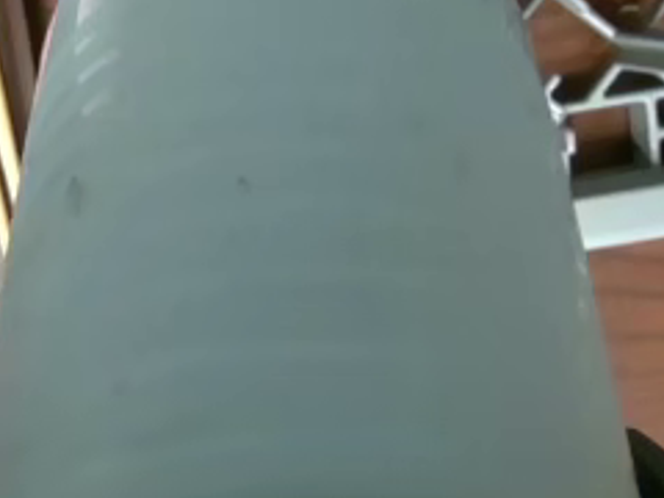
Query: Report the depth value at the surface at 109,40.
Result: ~9.1 cm.
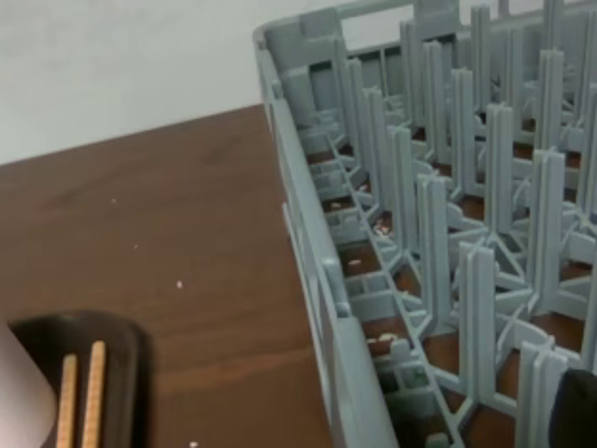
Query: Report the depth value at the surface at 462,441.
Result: ~25.8 cm.
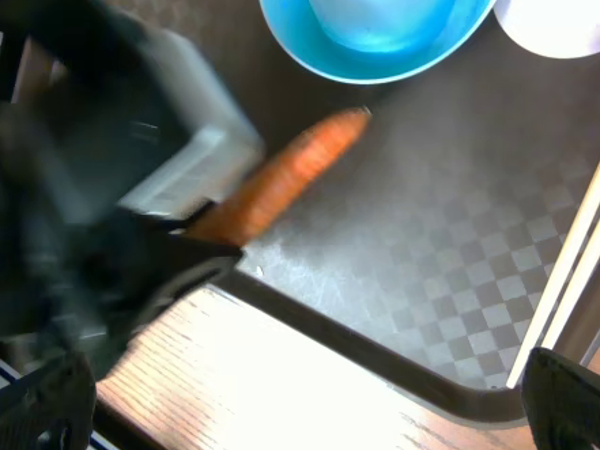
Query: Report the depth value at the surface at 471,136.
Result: ~24.0 cm.
